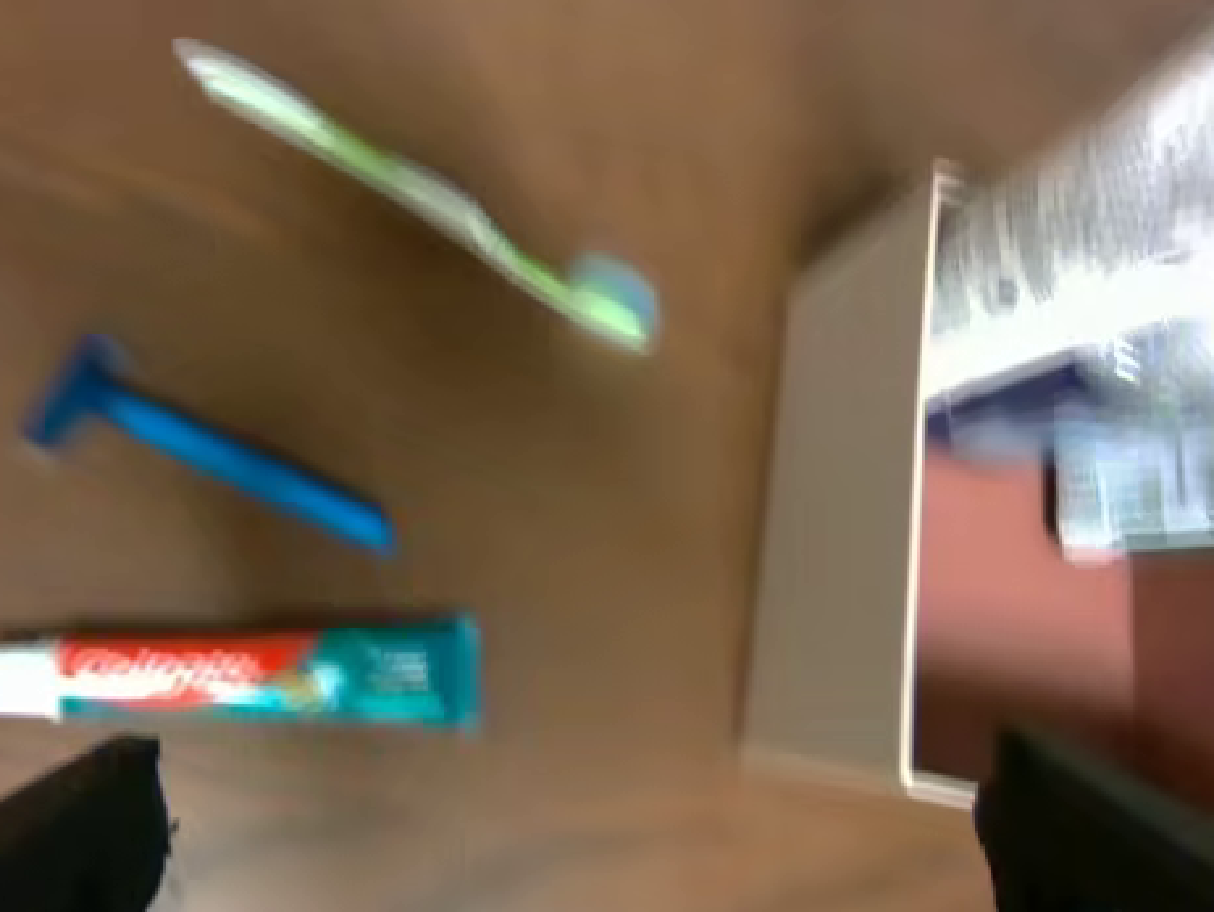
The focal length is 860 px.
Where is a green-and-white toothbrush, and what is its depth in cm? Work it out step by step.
Location: (605, 295)
Edge pixels: (194, 77), (656, 323)
Span in the image = sqrt((656 - 194)^2 + (323 - 77)^2) = 523 px
Real span: about 18.8 cm
Distance from the camera = focal length * real span / span in the image = 860 * 18.8 / 523 = 30.9 cm
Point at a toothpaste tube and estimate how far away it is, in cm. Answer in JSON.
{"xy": [395, 671], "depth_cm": 27.2}
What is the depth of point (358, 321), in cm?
30.2
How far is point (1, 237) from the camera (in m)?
0.272
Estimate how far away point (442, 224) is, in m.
0.318
